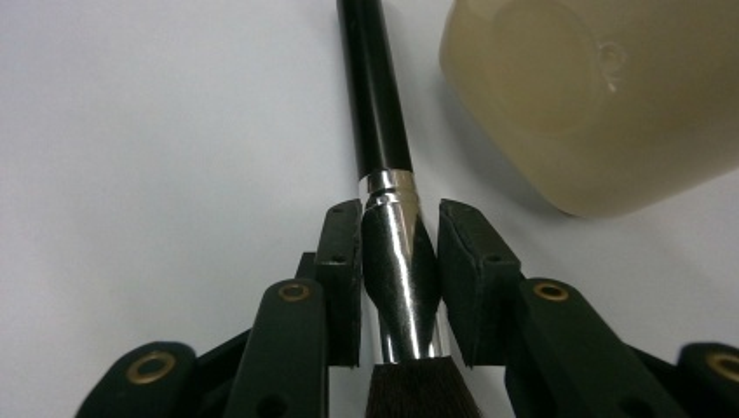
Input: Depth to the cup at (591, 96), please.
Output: 7.9 centimetres.
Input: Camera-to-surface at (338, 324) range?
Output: 7.2 centimetres.
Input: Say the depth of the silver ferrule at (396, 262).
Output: 8.4 centimetres.
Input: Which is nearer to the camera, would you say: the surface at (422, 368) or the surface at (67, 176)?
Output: The surface at (422, 368).
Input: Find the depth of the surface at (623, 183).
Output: 9.1 centimetres.
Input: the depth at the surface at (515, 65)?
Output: 9.3 centimetres.
